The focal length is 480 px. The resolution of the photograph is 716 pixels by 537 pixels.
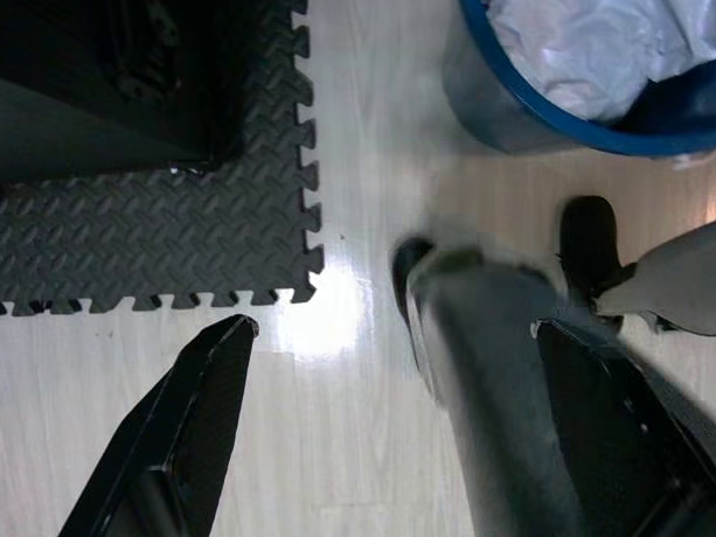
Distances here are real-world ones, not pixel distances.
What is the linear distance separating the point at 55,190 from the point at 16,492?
0.426 m

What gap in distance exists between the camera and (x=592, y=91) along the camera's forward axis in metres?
0.413

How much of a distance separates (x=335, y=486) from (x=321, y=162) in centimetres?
43.2

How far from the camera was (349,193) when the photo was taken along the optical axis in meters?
0.598

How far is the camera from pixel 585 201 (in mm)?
581

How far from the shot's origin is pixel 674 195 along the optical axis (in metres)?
0.579

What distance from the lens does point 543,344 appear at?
0.107 m

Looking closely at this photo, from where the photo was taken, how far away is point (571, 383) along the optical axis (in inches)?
3.68

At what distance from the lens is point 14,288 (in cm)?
62.9

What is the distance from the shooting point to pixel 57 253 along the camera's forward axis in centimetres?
61.5

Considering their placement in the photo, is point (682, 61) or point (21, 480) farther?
point (21, 480)

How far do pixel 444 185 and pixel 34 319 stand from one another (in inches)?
22.57

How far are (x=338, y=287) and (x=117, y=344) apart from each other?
307 millimetres

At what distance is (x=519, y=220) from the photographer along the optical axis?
59.1cm

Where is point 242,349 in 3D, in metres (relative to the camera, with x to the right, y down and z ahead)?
(-0.025, 0.017, 0.102)

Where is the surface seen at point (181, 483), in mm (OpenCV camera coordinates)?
(-25, 31, 69)

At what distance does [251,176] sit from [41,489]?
0.528 m

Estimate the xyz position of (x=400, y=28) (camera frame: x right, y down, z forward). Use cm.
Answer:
(5.1, -29.2, 57.6)

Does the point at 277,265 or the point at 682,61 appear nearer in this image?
the point at 682,61

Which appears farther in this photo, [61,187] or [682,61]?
[61,187]

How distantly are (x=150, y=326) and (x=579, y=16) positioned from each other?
1.961ft
